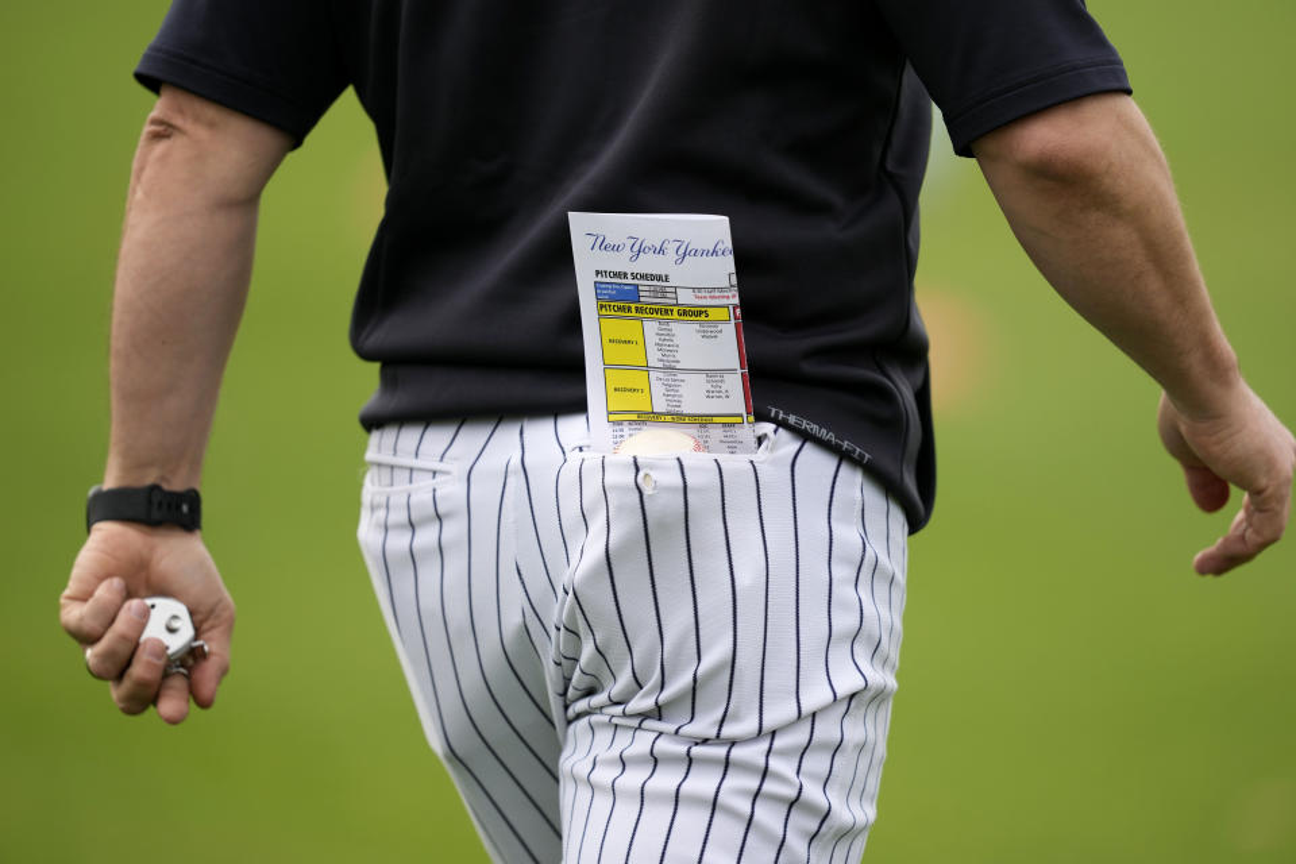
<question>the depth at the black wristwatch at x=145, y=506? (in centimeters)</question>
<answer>Approximately 135.3 cm.</answer>
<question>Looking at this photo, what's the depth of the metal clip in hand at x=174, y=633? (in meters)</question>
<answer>Approximately 1.335 m.</answer>
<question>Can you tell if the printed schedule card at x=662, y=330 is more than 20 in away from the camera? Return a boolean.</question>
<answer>True</answer>
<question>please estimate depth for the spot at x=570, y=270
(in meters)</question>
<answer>Approximately 1.201 m.</answer>
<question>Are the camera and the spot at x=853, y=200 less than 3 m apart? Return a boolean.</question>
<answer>True</answer>
